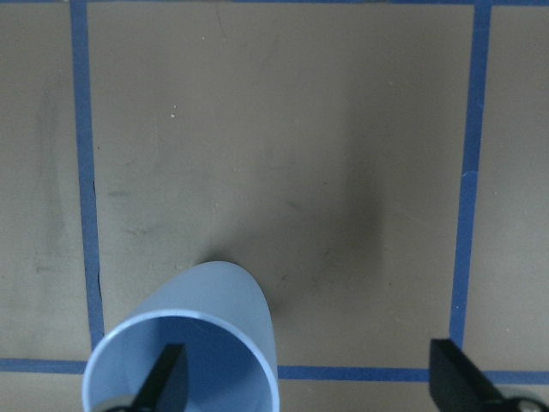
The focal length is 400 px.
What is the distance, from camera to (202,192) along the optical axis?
0.246 meters

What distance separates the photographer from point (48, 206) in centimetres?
24.9

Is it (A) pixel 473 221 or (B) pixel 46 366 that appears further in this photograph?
(B) pixel 46 366

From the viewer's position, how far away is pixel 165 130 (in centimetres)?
24.0

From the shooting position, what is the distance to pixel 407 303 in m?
0.255

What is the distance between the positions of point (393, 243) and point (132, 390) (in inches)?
6.55

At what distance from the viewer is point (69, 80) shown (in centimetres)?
23.6

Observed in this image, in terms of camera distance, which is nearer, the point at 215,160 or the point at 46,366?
the point at 215,160

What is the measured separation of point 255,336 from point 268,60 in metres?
0.155

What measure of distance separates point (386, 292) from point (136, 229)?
163mm

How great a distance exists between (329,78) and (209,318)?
0.154m

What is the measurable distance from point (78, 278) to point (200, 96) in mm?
140

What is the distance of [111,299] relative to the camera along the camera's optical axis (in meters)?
0.258

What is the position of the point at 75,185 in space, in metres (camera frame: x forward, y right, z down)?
(0.247, -0.124, -0.013)

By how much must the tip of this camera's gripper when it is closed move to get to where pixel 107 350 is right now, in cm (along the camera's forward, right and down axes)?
(0.2, -8.1, 0.1)

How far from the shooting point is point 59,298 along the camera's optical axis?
0.849ft

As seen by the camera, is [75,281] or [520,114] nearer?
[520,114]

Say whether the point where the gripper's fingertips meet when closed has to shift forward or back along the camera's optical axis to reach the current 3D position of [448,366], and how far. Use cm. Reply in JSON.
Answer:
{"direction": "back", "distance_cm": 3.1}

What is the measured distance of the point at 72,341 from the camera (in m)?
0.264

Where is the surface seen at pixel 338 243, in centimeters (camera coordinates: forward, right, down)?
(24.9, 3.9, 2.3)

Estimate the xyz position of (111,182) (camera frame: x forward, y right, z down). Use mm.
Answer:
(246, -101, -15)

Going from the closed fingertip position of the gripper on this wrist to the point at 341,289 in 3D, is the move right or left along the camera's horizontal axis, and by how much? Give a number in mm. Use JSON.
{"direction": "right", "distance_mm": 30}

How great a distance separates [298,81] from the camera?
0.234m

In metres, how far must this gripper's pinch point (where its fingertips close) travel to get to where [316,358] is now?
0.111

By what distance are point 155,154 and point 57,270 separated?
100 millimetres
